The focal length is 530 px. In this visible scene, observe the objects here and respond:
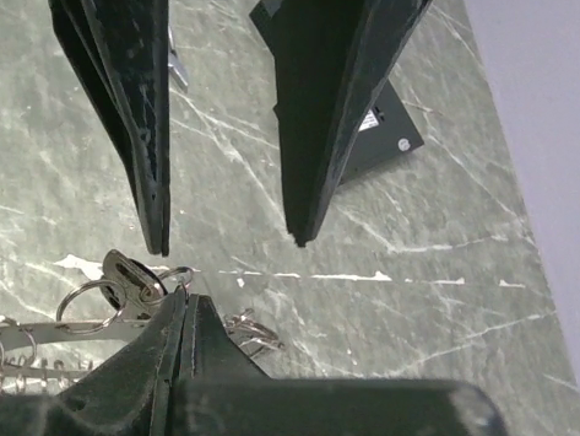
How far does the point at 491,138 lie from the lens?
758mm

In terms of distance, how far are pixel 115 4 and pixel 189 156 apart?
0.356m

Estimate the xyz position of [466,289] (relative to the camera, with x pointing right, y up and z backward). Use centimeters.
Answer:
(19.0, -7.9, -61.4)

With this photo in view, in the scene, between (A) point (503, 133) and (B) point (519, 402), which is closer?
(B) point (519, 402)

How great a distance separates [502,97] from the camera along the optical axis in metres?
0.800

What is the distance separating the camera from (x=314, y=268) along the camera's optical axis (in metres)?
0.497

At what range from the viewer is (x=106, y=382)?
0.081 metres

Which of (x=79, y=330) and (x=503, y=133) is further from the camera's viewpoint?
(x=503, y=133)

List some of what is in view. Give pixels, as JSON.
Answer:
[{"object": "keys", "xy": [125, 281]}]

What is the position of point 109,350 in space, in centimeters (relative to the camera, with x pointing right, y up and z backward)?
(-12.7, -9.3, -35.8)

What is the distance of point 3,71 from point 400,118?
0.406 metres

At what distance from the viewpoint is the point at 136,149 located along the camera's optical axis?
0.127m

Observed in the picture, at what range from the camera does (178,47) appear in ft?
1.627

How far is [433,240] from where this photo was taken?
0.610m

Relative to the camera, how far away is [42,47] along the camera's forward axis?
0.412 m

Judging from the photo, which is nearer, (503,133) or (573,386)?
(573,386)

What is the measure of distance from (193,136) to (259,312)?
0.537 ft

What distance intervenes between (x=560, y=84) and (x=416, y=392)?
79.5cm
